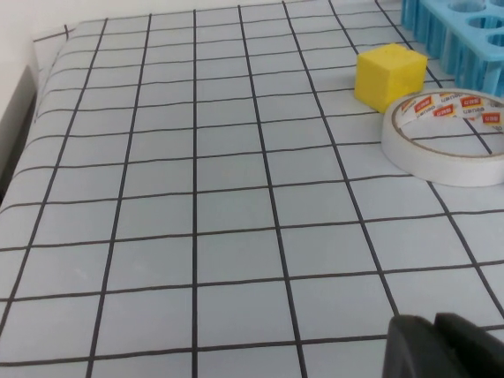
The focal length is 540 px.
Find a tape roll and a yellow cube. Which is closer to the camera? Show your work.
Tape roll: at (446, 168), depth ≈ 34.7 cm
Yellow cube: at (391, 71), depth ≈ 40.1 cm
Compare the depths: 34.7 < 40.1
Answer: tape roll
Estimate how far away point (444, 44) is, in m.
0.463
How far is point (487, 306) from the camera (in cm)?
27.5
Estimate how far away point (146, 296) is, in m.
0.296
